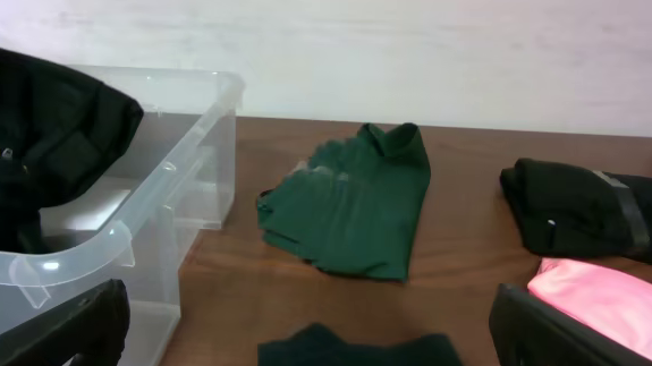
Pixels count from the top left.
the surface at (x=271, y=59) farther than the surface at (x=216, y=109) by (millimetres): 293
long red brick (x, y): long red brick not visible
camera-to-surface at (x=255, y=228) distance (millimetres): 375
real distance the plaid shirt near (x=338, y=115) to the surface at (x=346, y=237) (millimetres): not visible
